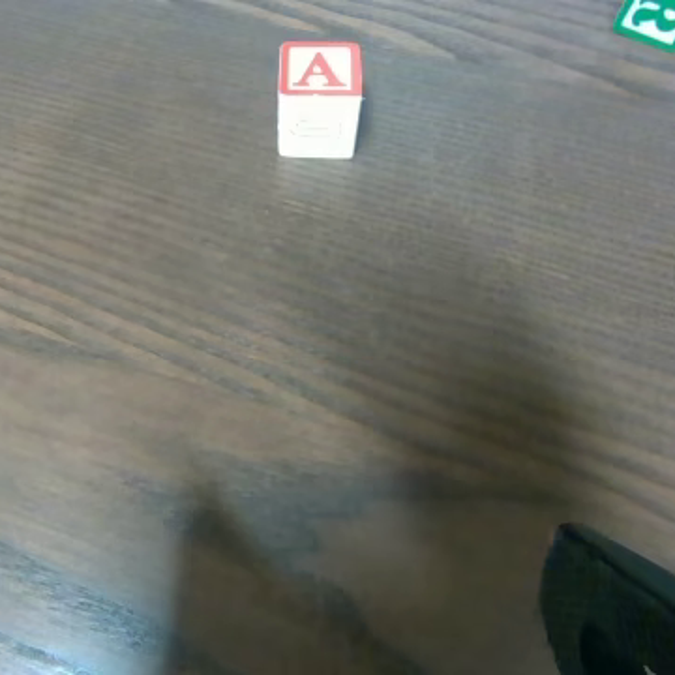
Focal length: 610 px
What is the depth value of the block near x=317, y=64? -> approximately 22.2cm
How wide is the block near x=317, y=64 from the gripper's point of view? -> approximately 2.9cm
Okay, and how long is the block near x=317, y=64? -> approximately 4.1cm
